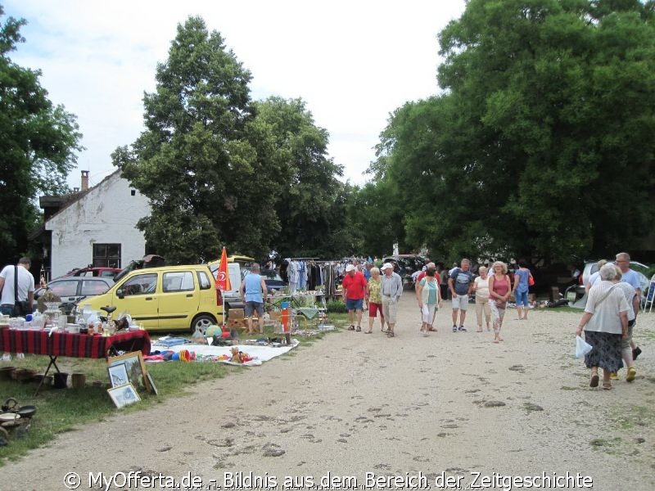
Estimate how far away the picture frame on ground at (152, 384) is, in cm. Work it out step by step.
Edge pixels: (147, 373), (155, 395)
Physical size: about 32.2 cm
Apparent size = sqrt((155 - 147)^2 + (395 - 373)^2) = 23 px
Focal length: about 610 px
Depth = focal length * physical size / apparent size = 610 * 32.2 / 23 = 854.0 cm
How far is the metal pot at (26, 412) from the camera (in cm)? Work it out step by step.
Edge pixels: (16, 411), (36, 411)
Physical size: about 21.2 cm
Apparent size = 36 - 16 = 20 px
Depth = focal length * physical size / apparent size = 610 * 21.2 / 20 = 646.6 cm
